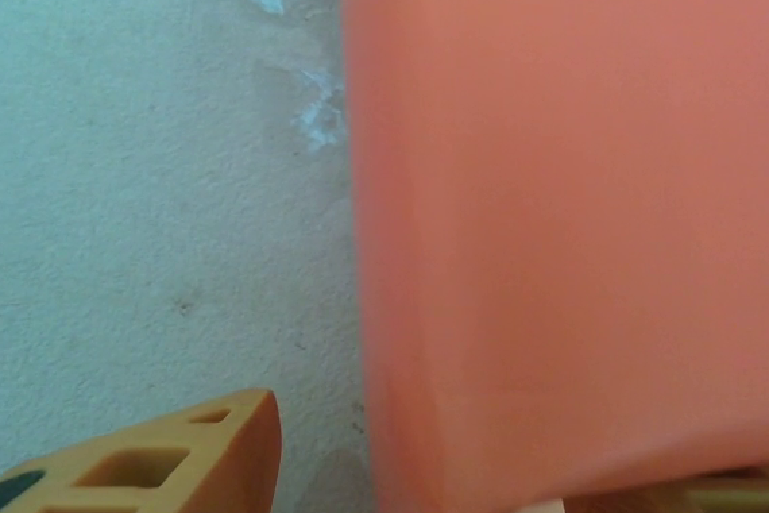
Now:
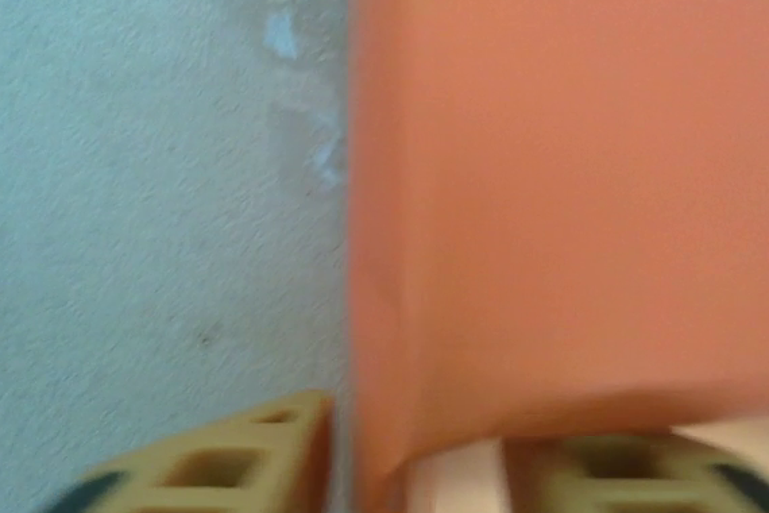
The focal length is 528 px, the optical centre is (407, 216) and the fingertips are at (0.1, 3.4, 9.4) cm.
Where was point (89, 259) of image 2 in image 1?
[65, 221]
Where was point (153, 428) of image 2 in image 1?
[129, 399]
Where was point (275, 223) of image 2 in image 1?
[260, 184]
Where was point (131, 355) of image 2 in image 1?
[107, 321]
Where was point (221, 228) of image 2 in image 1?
[204, 189]
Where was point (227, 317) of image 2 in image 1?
[208, 283]
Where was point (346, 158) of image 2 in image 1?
[336, 118]
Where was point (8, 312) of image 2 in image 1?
out of view
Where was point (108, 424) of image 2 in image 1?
[82, 394]
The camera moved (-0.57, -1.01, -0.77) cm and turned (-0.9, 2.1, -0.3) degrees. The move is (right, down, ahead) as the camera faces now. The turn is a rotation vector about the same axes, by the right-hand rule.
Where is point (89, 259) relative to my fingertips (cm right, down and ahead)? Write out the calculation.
In image 1: (65, 221)
Lens distortion: small
With the camera's turn undone = (65, 221) rotated by (0.9, -2.1, 0.3) degrees = (37, 211)
Disparity in x = 37 - 89 = -52 px
Pixels from centre = 37 - 407 = -370 px
Depth = (focal length · move right - pixels from centre · move ahead) / disparity = (528 · (-0.57) - (-370) · (-0.77)) / (-52) = (-300.96 - 284.9) / (-52) = -585.86 / (-52) = 11.3 cm
Right of the camera = (x - centre x) · depth / focal length = (89 - 407) · 11.3 / 528 = -6.8 cm
Down from the camera = (y - centre y) · depth / focal length = (259 - 216) · 11.3 / 528 = 0.9 cm
From the fingertips = (right, down, depth) - fingertips = (-6.8, 0.9, 11.3) - (0.1, 3.4, 9.4) = (-6.9, -2.5, 1.9) cm
Between the fingers? no
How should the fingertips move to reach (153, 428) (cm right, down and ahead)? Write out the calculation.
In image 1: (129, 399)
Lens distortion: small
With the camera's turn undone = (129, 399) rotated by (0.9, -2.1, 0.3) degrees = (104, 392)
Disparity in x = 104 - 153 = -49 px
Pixels from centre = 104 - 407 = -303 px
Depth = (focal length · move right - pixels from centre · move ahead) / disparity = (528 · (-0.57) - (-303) · (-0.77)) / (-49) = (-300.96 - 233.31) / (-49) = -534.27 / (-49) = 10.9 cm
Right of the camera = (x - centre x) · depth / focal length = (153 - 407) · 10.9 / 528 = -5.2 cm
Down from the camera = (y - centre y) · depth / focal length = (428 - 216) · 10.9 / 528 = 4.4 cm
From the fingertips = (right, down, depth) - fingertips = (-5.2, 4.4, 10.9) - (0.1, 3.4, 9.4) = (-5.3, 1.0, 1.5) cm
Between the fingers? no
